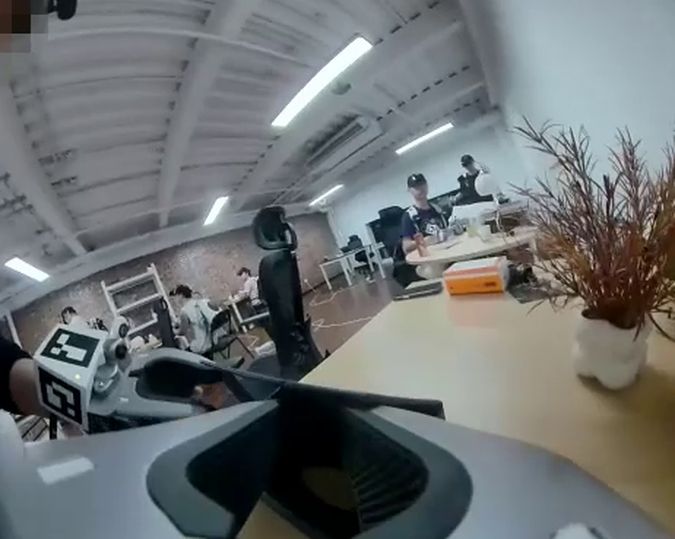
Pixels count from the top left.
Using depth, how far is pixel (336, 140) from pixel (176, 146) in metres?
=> ~2.68 metres
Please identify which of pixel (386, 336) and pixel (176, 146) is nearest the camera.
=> Pixel (386, 336)
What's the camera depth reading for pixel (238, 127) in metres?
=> ~2.69 metres
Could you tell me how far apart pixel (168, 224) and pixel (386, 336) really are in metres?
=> ~5.21 metres
